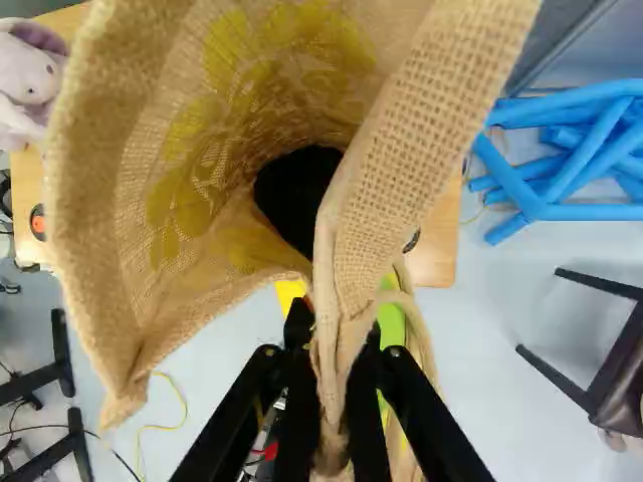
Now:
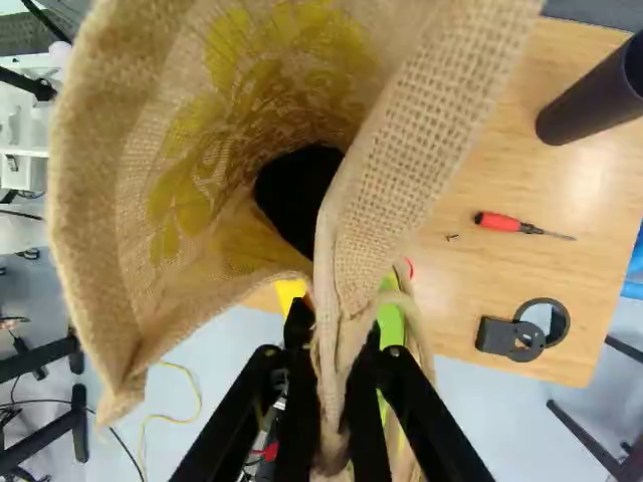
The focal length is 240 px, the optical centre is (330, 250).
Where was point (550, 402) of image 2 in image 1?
[518, 346]
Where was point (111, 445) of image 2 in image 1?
[110, 462]
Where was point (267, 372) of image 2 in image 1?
on the gripper
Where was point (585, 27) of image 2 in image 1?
out of view
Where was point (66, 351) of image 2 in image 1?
[57, 376]
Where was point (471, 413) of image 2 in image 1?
[443, 369]
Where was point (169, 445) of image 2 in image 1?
[164, 453]
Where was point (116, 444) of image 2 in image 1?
[116, 460]
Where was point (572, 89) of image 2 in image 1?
out of view
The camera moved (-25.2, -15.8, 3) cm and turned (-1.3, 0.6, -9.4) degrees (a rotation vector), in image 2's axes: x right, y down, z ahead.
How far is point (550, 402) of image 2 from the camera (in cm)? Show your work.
Same point in image 1: (518, 346)
Lens distortion: too large to triangulate
Estimated depth ≈ 109.4 cm
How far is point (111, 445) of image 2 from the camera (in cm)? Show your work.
Same point in image 1: (110, 462)
Lens distortion: too large to triangulate
Estimated depth ≈ 154.6 cm
